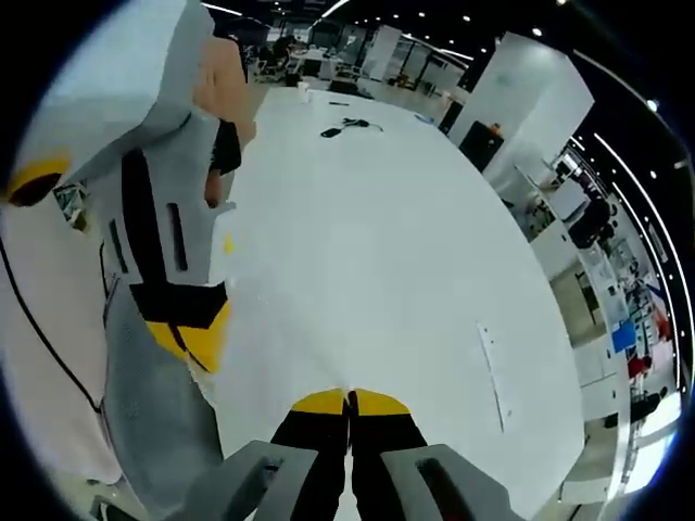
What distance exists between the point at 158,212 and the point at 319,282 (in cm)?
38.5

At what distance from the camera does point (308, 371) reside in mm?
352

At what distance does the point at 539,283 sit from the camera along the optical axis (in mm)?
702

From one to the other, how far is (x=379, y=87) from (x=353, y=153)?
5.193 metres

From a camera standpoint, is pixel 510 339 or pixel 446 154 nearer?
pixel 510 339

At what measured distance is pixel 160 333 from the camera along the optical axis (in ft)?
0.299

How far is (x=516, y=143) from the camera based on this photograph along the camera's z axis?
1707mm

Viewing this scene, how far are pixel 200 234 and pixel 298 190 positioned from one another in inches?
21.41

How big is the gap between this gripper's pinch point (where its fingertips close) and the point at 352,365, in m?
0.267

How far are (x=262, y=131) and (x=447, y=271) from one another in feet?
2.619

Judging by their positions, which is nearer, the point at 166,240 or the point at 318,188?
the point at 166,240

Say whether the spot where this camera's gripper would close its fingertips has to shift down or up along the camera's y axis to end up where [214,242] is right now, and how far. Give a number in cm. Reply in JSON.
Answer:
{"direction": "up", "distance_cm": 6.8}

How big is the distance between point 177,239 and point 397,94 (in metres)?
6.161

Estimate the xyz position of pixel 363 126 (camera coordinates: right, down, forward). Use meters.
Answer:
(0.068, -0.719, 0.912)

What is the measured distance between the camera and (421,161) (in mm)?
868

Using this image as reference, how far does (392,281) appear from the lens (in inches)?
19.33

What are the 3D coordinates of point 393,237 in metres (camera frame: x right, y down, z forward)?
(0.112, -0.103, 0.562)

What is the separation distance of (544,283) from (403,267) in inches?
29.36

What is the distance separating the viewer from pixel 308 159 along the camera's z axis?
0.648m

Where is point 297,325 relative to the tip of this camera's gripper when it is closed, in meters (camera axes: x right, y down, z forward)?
(-0.101, 0.026, 0.259)

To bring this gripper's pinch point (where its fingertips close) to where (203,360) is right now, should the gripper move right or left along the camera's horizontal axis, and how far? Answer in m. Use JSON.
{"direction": "left", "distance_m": 0.089}

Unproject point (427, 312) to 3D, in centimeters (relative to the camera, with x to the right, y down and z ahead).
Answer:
(17.1, 7.4, 47.6)

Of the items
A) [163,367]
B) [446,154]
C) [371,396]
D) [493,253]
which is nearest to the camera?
[371,396]

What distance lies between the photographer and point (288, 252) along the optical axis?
45.6 cm

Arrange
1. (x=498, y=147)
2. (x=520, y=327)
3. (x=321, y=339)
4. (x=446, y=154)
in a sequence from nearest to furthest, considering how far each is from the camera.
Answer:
1. (x=321, y=339)
2. (x=520, y=327)
3. (x=446, y=154)
4. (x=498, y=147)

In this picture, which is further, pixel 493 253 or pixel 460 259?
pixel 493 253

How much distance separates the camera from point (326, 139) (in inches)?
29.49
